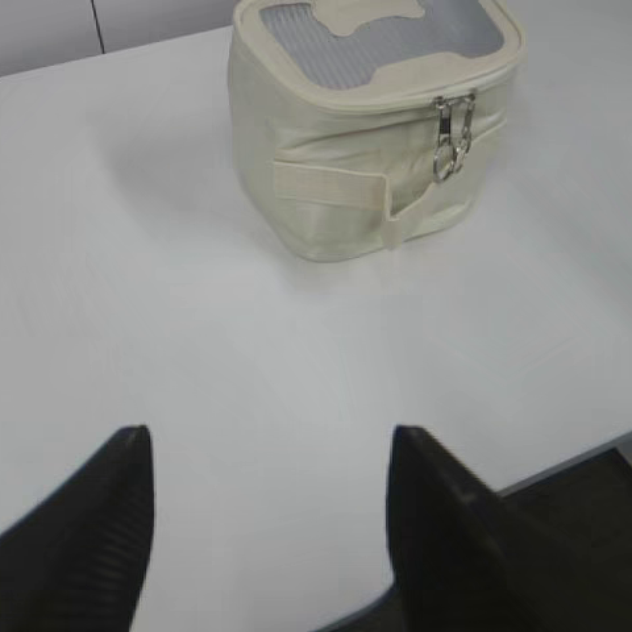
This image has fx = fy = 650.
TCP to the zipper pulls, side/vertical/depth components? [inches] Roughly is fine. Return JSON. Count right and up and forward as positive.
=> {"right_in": 5, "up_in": 1, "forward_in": 13}
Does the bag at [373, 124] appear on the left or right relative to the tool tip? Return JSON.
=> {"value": "right"}
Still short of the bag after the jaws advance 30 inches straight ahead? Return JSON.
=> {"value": false}
